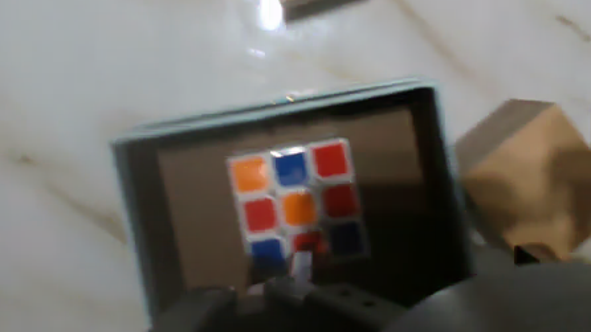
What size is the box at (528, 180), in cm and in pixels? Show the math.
Physical size ≈ 8.0 cm
Edge pixels: (482, 121), (579, 245)
Size in the image = √((579 − 482)² + (245 − 121)²) = 157 px
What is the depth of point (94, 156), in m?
0.328
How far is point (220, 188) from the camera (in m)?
0.330
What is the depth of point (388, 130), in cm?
33.0
